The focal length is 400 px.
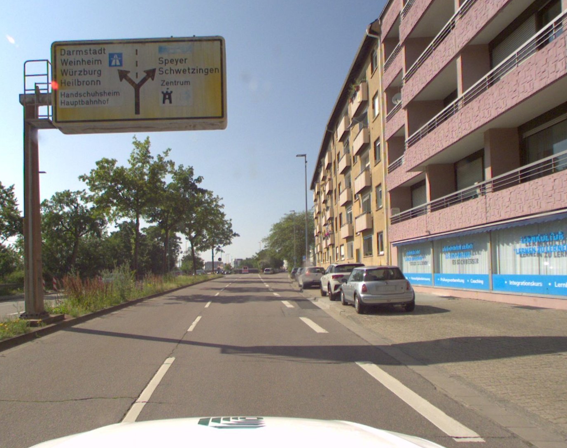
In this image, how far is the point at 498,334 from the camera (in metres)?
8.36

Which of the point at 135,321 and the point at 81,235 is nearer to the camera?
the point at 135,321

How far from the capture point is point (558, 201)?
11.4 meters

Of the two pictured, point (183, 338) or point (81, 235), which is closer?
point (183, 338)

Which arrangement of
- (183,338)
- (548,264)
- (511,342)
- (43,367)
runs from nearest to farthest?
(43,367), (511,342), (183,338), (548,264)

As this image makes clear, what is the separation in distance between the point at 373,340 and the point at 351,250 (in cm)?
2715

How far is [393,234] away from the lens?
22.7 meters

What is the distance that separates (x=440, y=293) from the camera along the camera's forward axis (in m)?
17.6

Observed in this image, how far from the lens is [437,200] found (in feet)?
61.1

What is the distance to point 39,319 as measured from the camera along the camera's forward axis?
9.52 meters

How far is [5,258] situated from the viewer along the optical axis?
36.7 metres

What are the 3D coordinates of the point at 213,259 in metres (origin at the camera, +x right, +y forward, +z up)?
(-11.43, 62.19, -5.65)

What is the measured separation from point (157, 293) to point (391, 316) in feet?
46.5

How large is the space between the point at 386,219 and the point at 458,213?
7.90 m

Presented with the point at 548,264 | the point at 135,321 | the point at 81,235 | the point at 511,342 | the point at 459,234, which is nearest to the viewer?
the point at 511,342

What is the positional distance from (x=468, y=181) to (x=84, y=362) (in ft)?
54.0

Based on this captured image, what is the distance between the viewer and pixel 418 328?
9.45 m

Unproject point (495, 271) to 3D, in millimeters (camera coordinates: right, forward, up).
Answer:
(6816, 14284, -1622)

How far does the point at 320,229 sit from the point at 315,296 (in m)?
38.5

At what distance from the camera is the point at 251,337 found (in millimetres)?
8529

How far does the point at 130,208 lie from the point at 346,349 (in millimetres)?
20544

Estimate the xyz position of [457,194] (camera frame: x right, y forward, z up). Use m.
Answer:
(7.24, 18.67, 1.12)
